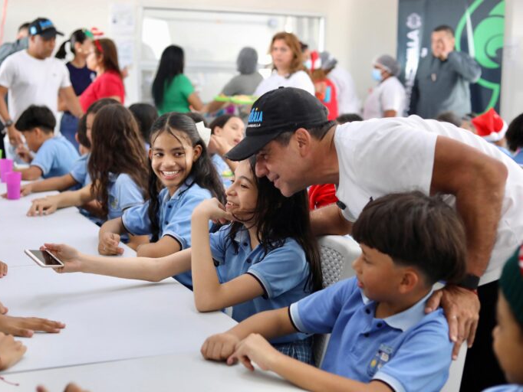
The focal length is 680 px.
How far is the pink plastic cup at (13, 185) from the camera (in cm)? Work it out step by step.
Edge pixels: (13, 171), (13, 199)
Actual size ≈ 14.3 cm
Size in the image = 199 - 171 = 28 px
Distance from the camera = focal length · actual size / size in the image = 680 · 14.3 / 28 = 347.3 cm
